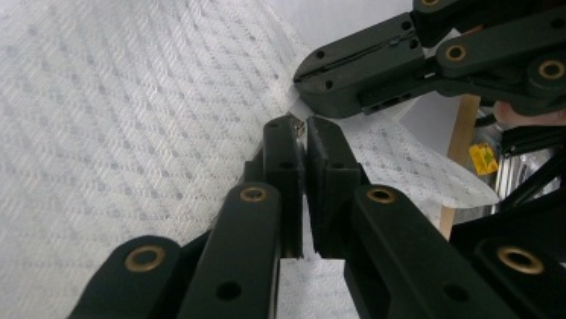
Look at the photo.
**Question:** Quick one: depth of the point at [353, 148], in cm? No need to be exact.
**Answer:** About 12cm

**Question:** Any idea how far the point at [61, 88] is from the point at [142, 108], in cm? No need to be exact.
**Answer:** About 2cm

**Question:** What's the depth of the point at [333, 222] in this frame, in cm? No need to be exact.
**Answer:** About 8cm

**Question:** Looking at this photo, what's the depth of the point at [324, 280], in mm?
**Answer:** About 112mm

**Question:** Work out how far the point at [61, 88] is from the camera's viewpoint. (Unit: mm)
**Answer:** About 87mm

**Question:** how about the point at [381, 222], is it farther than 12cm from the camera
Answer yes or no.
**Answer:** No

